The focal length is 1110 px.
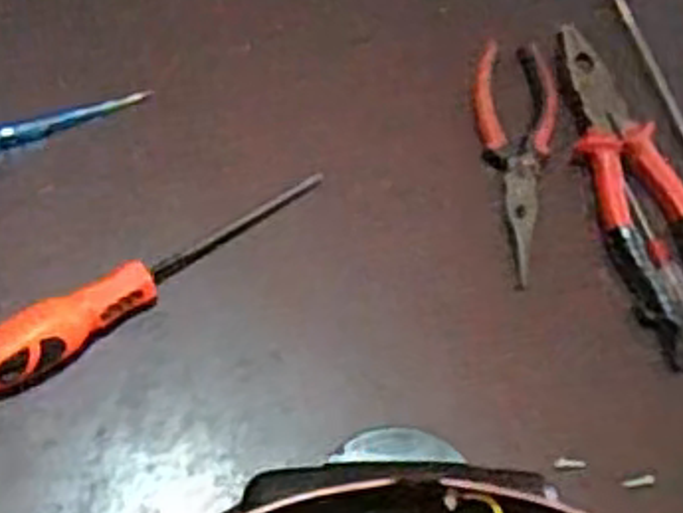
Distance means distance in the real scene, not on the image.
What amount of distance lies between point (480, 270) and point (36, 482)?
10.81 inches

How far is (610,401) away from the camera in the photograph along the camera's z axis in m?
0.629

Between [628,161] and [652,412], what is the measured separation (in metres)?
0.147

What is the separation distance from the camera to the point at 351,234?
0.662 meters

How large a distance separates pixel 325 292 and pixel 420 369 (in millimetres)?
70

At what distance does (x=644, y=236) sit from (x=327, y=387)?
20.3 cm

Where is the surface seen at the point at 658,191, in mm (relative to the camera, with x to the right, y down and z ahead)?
(185, -39, 664)

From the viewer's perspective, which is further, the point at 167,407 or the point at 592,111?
the point at 592,111

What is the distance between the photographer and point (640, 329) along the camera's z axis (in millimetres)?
649

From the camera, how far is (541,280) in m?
0.652

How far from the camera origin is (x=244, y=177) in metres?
0.694

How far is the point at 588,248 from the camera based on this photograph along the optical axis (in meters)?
0.665

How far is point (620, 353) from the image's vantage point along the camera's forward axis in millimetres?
643

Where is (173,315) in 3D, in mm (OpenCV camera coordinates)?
(-96, 33, 624)

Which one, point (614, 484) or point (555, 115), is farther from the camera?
point (555, 115)

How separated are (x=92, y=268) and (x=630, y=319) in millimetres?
314

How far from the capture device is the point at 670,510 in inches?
23.97

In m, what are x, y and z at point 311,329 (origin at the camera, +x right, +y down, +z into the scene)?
(-0.018, 0.041, 0.632)

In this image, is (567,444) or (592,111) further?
(592,111)

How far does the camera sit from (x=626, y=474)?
612 mm

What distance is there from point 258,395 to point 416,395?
87 millimetres
